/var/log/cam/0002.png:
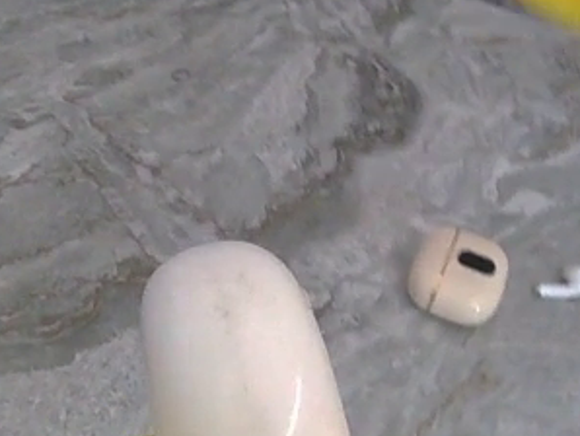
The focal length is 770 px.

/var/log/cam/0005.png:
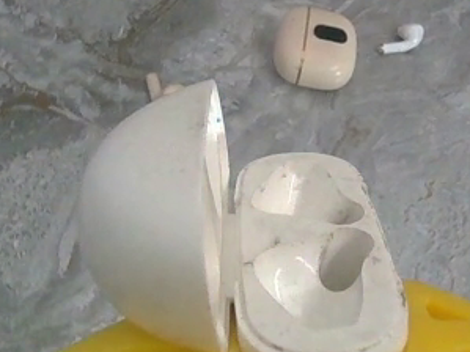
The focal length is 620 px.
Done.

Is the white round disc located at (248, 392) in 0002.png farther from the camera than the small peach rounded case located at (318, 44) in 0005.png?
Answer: no
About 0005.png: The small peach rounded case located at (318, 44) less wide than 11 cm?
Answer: yes
